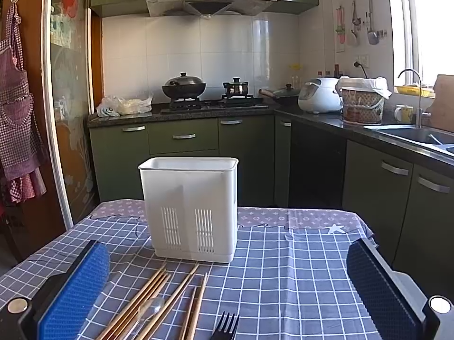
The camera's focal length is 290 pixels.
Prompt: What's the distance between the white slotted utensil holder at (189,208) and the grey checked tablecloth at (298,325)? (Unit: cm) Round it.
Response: ~22 cm

